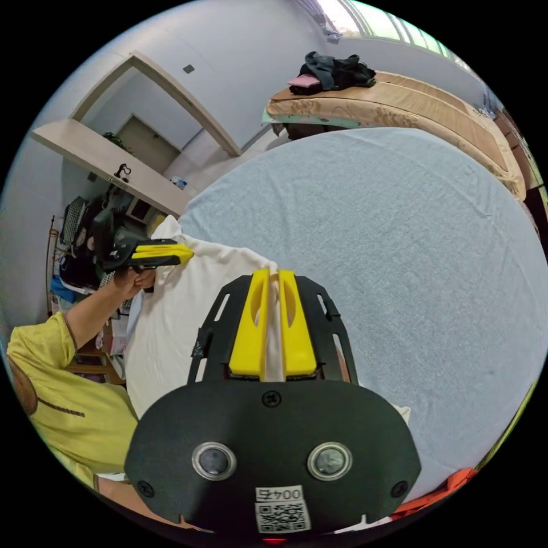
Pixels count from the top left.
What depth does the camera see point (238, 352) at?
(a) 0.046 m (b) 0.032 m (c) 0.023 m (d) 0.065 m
d

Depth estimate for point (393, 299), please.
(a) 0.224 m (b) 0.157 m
b

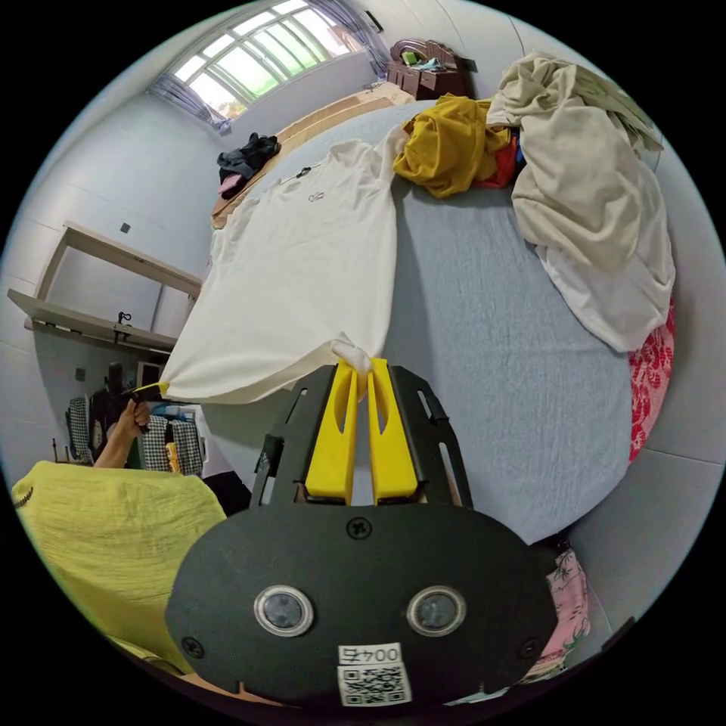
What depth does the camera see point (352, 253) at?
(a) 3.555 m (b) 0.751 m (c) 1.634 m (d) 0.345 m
d

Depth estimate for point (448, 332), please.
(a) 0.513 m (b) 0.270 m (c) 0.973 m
b

